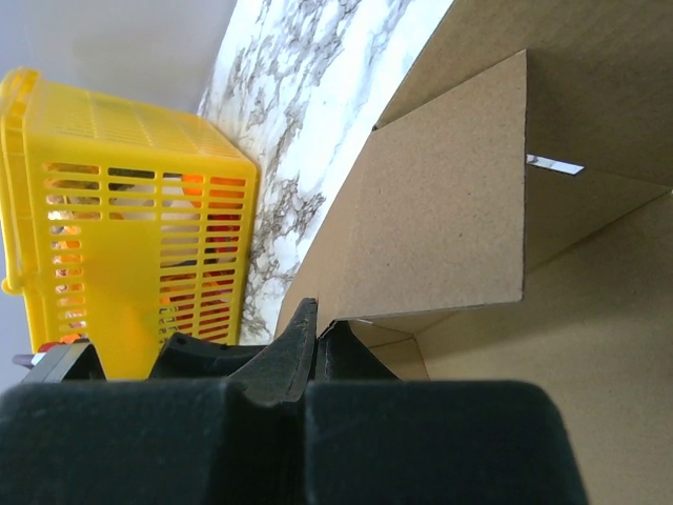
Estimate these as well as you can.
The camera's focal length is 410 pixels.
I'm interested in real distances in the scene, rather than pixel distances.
How far apart, point to point, are the spot at (43,405) and the spot at (147,195)?
=> 0.424 m.
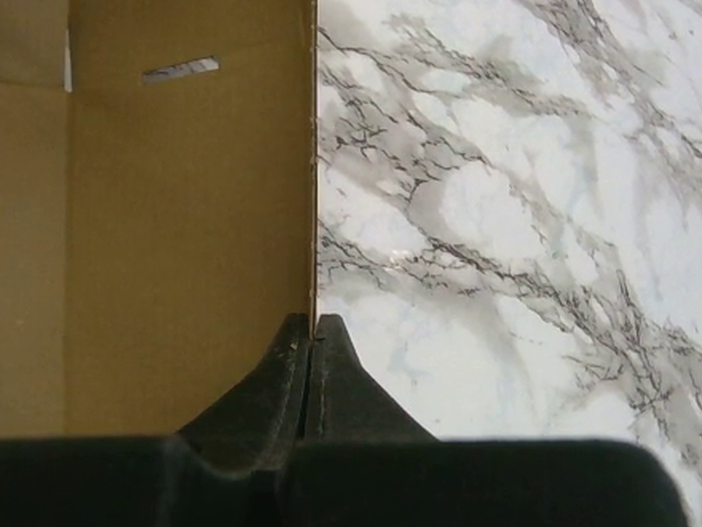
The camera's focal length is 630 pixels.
How far apart, point to point, are the spot at (466,80) and the spot at (404,318)?
=> 0.120 m.
